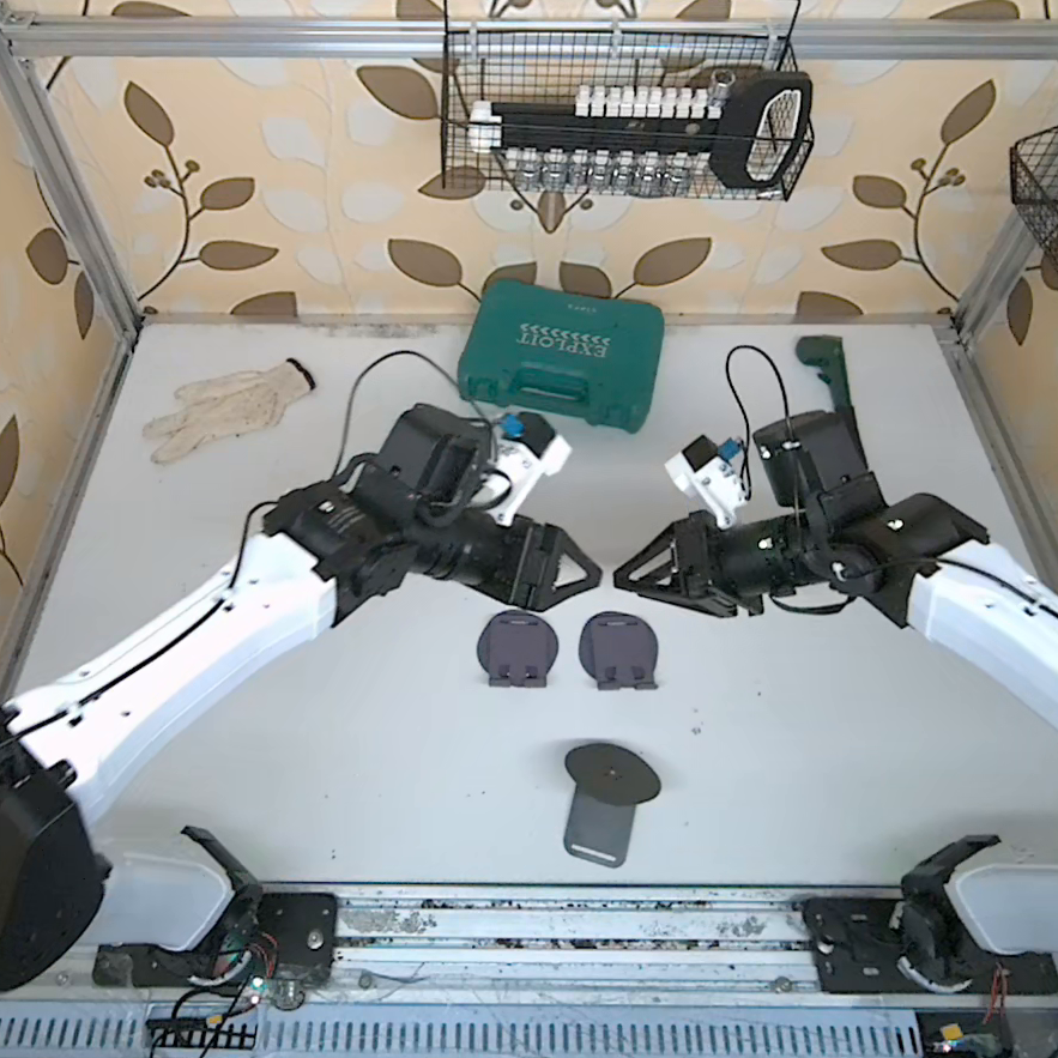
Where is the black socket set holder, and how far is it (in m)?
(617, 138), 0.855 m
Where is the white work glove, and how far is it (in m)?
(237, 403), 1.127 m
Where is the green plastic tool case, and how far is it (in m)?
(524, 342), 1.135 m
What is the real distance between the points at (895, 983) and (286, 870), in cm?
53.9
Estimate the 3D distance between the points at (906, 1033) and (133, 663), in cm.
69.4
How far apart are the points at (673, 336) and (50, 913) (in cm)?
97.2
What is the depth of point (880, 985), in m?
0.731
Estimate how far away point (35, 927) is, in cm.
42.3
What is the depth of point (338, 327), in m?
1.219
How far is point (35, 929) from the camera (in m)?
0.423
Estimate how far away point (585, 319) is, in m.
1.164
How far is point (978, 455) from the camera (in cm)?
109.0
